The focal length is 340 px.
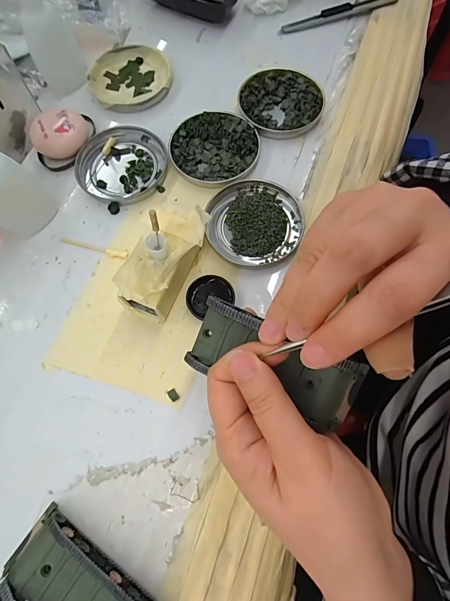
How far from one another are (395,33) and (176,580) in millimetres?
498

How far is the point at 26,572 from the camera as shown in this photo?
0.195 meters

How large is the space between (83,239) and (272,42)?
28.8cm

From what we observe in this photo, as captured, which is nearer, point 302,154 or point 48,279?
point 48,279

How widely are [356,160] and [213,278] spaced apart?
16.7cm

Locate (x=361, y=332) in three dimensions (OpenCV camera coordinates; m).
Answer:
(0.054, 0.013, 0.133)

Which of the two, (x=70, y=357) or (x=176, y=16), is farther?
(x=176, y=16)

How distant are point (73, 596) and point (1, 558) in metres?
0.057

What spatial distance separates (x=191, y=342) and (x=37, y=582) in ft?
0.537

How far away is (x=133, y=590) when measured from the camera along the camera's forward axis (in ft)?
0.622

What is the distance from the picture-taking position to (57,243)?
0.921 feet

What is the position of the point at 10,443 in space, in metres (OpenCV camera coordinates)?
(-0.148, 0.099, 0.233)

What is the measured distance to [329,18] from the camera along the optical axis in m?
0.360

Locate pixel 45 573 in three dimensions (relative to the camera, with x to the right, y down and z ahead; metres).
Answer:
(-0.103, 0.156, 0.194)

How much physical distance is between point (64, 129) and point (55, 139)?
0.49 inches

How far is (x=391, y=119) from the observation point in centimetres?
31.3

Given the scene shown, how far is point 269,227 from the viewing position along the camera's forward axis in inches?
10.70

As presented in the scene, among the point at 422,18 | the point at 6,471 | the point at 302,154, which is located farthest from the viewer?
the point at 422,18

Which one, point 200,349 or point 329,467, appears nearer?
point 329,467

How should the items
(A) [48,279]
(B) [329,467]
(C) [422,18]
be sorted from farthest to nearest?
1. (C) [422,18]
2. (A) [48,279]
3. (B) [329,467]

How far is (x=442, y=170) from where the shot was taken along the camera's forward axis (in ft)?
0.680

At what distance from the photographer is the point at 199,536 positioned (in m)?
0.207

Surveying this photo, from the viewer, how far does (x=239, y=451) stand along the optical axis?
0.541ft
